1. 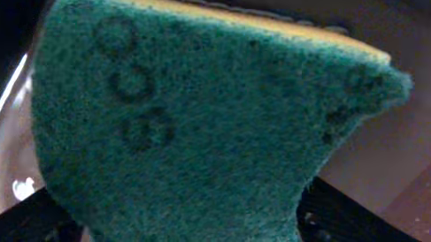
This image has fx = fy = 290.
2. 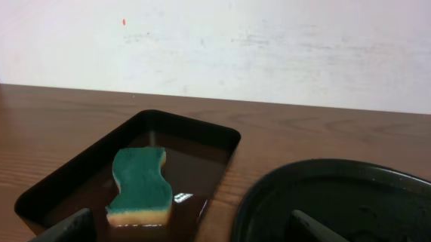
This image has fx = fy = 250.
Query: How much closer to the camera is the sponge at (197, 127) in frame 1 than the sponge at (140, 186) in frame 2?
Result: 9.3 in
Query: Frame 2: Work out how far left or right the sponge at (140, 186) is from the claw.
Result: 2.4 in left
